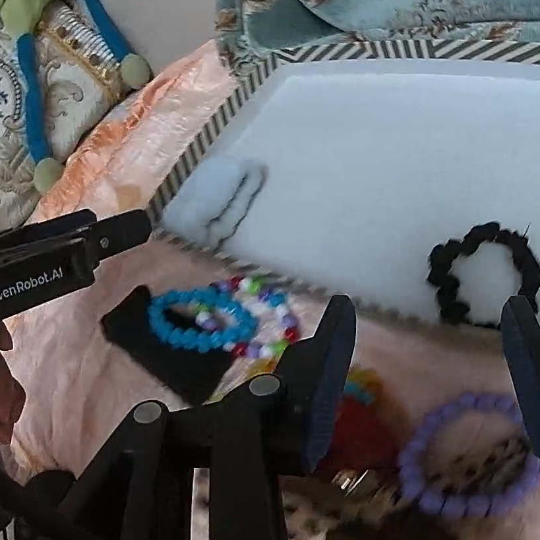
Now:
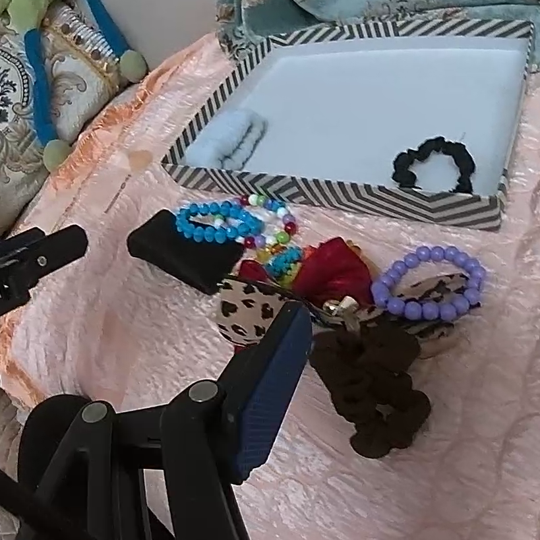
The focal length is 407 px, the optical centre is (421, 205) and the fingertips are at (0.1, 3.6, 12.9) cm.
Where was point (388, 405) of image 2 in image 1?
out of view
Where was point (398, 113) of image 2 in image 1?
[434, 172]
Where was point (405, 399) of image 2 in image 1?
out of view
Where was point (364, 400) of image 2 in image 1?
out of view
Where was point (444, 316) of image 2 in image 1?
[494, 512]
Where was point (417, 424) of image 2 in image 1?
out of view
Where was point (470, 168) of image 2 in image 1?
[536, 280]
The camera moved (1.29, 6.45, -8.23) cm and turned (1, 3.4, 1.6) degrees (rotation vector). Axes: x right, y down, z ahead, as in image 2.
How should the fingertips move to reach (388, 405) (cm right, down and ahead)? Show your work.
Match in image 1: out of view, so can't triangulate
Depth ≈ 17.8 cm
Right of the camera ≈ -1.6 cm
Down from the camera ≈ 9.6 cm
Offset = (right, down, depth) - fingertips = (-1.6, 9.6, 17.8) - (0.1, 3.6, 12.9) = (-1.7, 6.0, 4.9) cm
If I closed now, would that point be between the fingertips? no
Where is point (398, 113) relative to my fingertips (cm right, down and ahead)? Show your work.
Match in image 1: (434, 172)
Lens distortion: small
Corrected for the turn = (434, 172) rotated by (-1, -3.4, -1.6) degrees = (409, 179)
Shift in y = 179 - 113 = 66 px
Pixels from centre = 179 - 205 = -26 px
Depth = (focal length * move down - pixels from centre * move ahead) / shift = (407 * 6.45 - (-26) * (-8.23)) / 66 = (2625.15 - 213.98) / 66 = 2411.17 / 66 = 36.5 cm
Right of the camera = (x - centre x) * depth / focal length = (398 - 421) * 36.5 / 407 = -2.1 cm
Down from the camera = (y - centre y) * depth / focal length = (113 - 205) * 36.5 / 407 = -8.3 cm
Offset = (right, down, depth) - fingertips = (-2.1, -8.3, 36.5) - (0.1, 3.6, 12.9) = (-2.2, -11.9, 23.6) cm
If I closed now, would that point be between the fingertips? no
